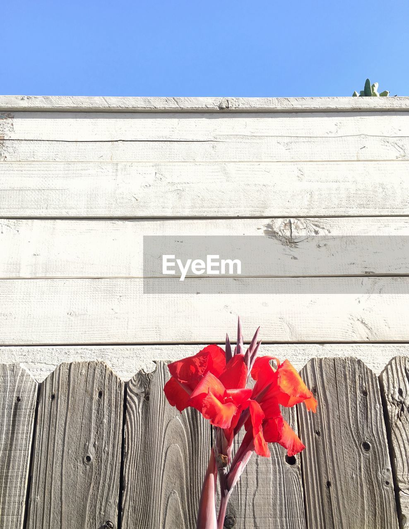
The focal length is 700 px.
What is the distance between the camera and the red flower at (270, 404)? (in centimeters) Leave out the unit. 98.2
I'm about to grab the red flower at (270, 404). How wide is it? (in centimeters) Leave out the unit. 9.2
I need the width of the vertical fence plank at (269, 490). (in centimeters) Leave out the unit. 11.5
